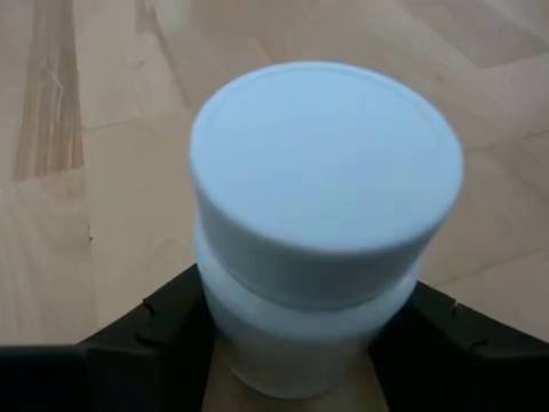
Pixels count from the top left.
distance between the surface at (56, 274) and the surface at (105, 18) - 14.4 centimetres
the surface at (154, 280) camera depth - 10.6 centimetres
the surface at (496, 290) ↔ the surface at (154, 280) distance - 10.0 centimetres
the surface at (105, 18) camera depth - 18.5 centimetres
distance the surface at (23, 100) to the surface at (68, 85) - 1.9 centimetres
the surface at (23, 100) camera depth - 14.7 centimetres
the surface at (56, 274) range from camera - 10.5 centimetres
